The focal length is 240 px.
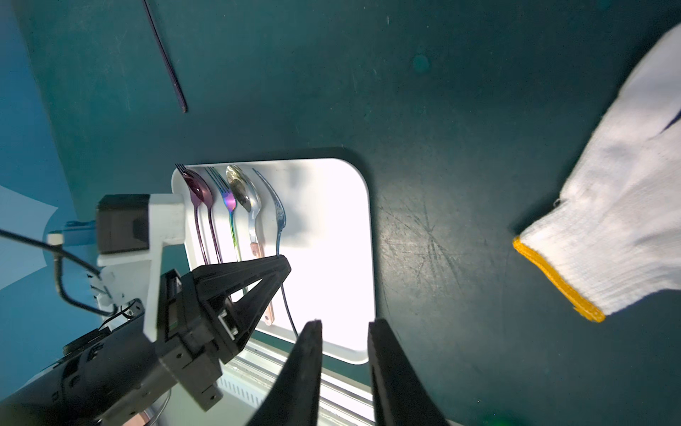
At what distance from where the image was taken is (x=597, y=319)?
0.549 ft

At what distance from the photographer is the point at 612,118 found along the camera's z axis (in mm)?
150

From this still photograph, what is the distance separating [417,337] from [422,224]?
0.369 feet

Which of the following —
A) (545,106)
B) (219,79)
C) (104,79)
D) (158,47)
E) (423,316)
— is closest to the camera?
(545,106)

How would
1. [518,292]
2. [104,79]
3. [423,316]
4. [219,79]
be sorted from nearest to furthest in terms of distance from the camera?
[518,292], [423,316], [219,79], [104,79]

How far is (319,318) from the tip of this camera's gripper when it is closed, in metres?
0.217

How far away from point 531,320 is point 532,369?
0.044m

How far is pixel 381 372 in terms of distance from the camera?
69 millimetres

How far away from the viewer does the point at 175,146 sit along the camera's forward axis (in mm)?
346

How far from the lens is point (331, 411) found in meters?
0.324

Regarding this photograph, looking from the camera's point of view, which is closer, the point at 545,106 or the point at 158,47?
the point at 545,106

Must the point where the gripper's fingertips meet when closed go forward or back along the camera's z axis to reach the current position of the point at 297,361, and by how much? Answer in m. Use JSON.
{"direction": "back", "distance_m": 0.023}

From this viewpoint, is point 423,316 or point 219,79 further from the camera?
point 219,79

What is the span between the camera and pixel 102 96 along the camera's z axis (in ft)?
1.308

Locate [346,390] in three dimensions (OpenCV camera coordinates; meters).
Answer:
(0.009, 0.218, 0.303)

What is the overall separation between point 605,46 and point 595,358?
208 mm

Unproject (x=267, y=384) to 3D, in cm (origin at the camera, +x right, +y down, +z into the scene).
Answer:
(-11.0, 25.6, 36.9)

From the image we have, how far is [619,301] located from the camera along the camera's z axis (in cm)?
16.2

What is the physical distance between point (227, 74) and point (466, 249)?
0.307 metres

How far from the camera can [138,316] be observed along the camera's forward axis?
0.564 ft

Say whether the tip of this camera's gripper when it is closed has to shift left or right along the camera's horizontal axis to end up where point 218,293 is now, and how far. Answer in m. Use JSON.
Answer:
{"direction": "left", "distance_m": 0.101}

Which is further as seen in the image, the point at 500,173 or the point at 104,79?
the point at 104,79

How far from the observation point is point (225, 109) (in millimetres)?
290

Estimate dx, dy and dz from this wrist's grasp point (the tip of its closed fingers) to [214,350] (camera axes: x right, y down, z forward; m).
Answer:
(-0.097, 0.047, 0.081)

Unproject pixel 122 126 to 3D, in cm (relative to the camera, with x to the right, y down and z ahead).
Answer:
(-35.6, -12.2, 39.3)

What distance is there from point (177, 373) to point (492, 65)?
0.291 m

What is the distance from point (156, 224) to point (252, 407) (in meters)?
0.399
